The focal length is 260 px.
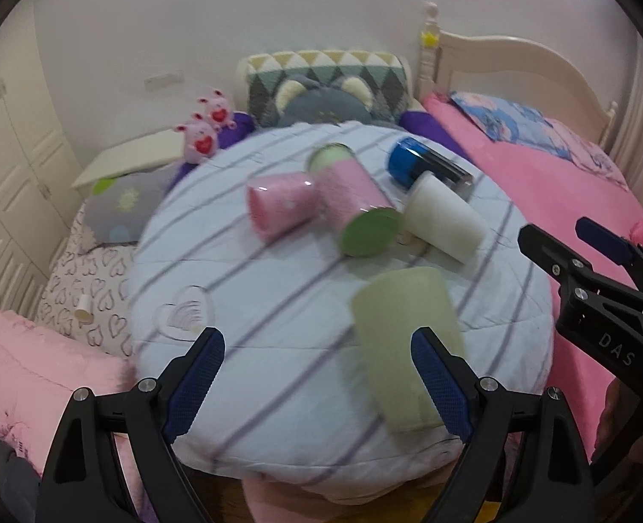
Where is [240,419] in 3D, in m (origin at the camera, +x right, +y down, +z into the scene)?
(-0.063, 0.123, 0.171)

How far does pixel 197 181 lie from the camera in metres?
0.37

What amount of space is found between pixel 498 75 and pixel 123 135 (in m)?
2.14

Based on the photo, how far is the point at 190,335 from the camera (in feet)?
0.70

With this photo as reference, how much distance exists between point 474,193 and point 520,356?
0.813 ft

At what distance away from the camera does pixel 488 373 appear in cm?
18.2

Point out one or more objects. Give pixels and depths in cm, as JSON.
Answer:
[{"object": "green cup", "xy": [401, 341], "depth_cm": 15.3}]

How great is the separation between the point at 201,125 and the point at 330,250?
1.981 feet

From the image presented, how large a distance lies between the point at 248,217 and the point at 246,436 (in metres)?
0.24

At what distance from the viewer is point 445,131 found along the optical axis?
81.6 cm

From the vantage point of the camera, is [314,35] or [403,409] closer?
[403,409]

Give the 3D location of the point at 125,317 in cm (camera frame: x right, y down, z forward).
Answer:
(-64.2, 18.5, 67.3)

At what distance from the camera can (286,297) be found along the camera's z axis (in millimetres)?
241

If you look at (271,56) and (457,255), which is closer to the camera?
(457,255)

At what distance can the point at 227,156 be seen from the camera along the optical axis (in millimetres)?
410

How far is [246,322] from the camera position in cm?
22.4

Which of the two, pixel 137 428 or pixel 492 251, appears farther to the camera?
pixel 492 251

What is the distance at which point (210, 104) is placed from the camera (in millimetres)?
739
